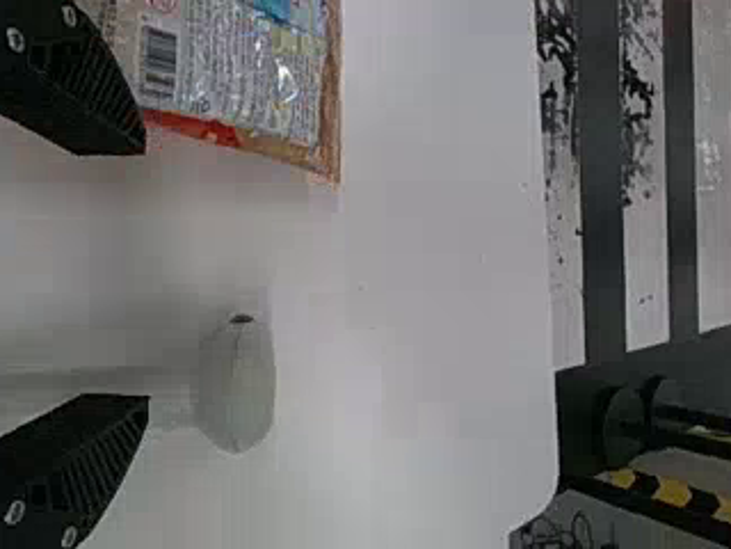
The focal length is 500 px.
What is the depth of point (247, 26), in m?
0.265
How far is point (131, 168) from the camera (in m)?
0.275
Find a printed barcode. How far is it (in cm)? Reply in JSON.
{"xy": [158, 85], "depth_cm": 23.8}
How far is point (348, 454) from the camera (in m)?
0.356
